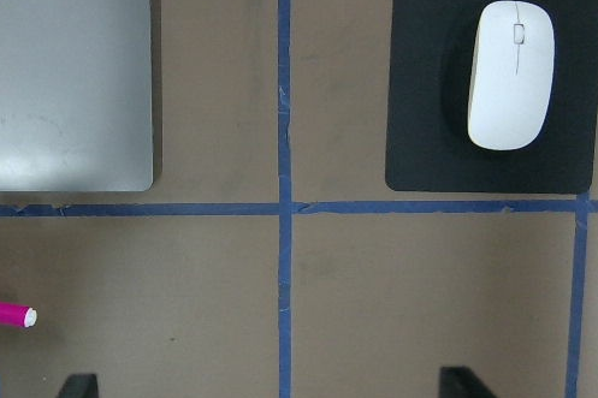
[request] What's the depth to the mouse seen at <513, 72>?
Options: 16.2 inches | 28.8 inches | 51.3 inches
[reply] 16.2 inches
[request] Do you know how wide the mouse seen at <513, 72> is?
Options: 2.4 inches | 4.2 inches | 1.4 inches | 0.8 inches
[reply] 2.4 inches
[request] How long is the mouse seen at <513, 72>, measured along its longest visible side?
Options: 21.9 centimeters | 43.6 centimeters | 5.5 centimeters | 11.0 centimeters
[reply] 11.0 centimeters
